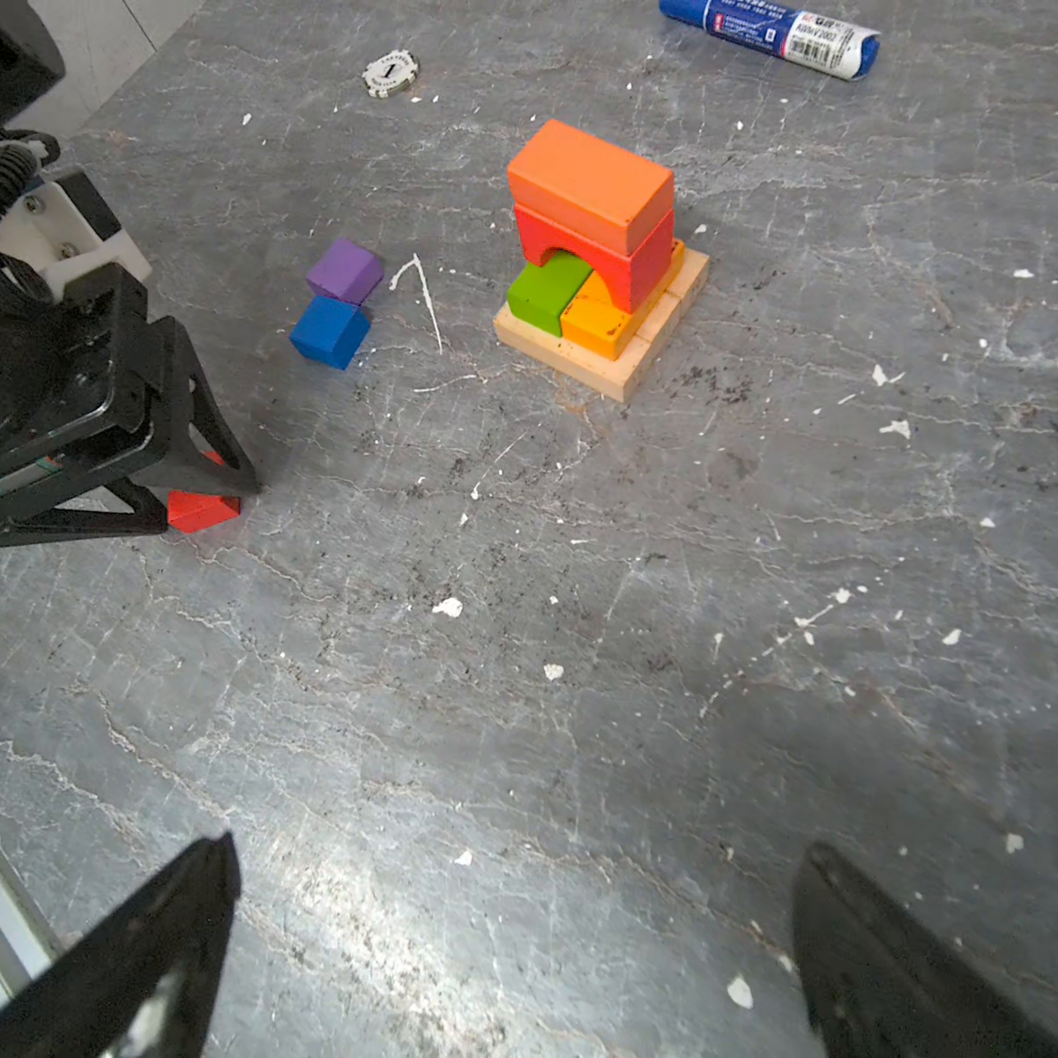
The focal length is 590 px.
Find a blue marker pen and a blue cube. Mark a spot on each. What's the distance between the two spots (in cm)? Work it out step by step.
Blue marker pen: at (816, 41), depth: about 30.8 cm
Blue cube: at (329, 332), depth: about 30.7 cm
Difference in the image plane: about 29.0 cm
Depth difference = 30.8 - 30.7 = 0.1 cm
Straight-line distance = sqrt(difference in the image plane^2 + depth difference^2) = sqrt(29.0^2 + 0.1^2) = 29.0 cm
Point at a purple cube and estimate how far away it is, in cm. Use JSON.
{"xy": [346, 273], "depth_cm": 32.0}
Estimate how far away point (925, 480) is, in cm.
23.3
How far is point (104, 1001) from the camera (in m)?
0.06
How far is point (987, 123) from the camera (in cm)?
28.6
